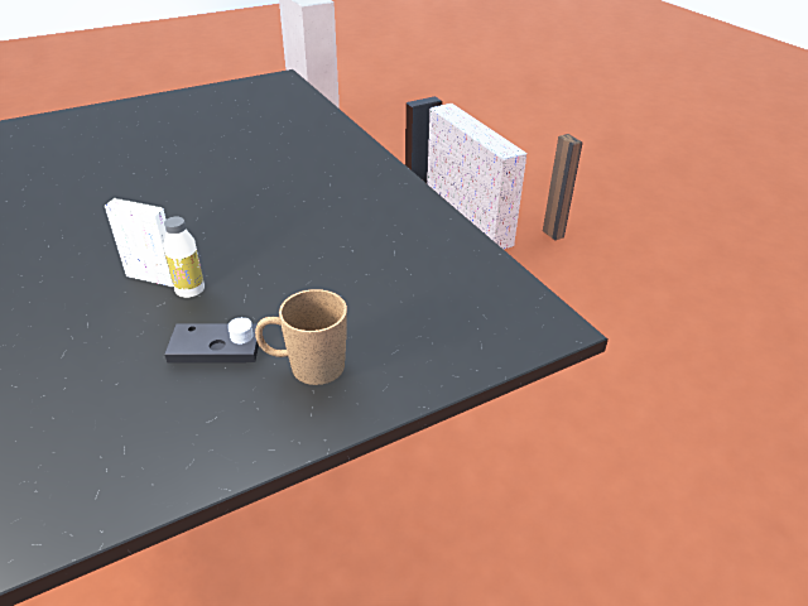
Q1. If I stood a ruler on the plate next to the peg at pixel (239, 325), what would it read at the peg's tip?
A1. 22 millimetres.

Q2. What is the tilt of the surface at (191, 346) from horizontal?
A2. 0 degrees.

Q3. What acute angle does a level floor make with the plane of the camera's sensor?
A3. 51 degrees.

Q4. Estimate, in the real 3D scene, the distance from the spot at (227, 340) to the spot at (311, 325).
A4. 127 millimetres.

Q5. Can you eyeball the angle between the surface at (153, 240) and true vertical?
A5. 0 degrees.

